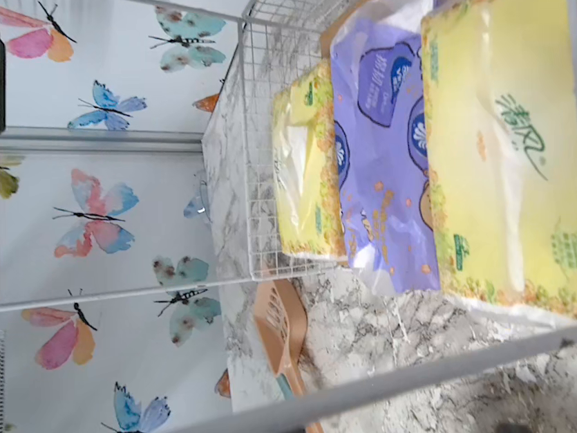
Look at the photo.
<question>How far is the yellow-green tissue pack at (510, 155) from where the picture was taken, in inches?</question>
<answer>Roughly 6.2 inches.</answer>
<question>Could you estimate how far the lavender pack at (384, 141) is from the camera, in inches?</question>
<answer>Roughly 9.0 inches.</answer>
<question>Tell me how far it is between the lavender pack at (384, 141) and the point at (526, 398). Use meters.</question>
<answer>I get 0.146 meters.</answer>
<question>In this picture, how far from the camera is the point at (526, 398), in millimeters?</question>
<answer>About 227 millimeters from the camera.</answer>
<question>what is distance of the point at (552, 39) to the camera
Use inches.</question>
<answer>Looks like 5.2 inches.</answer>
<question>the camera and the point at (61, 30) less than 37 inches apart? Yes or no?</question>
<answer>yes</answer>
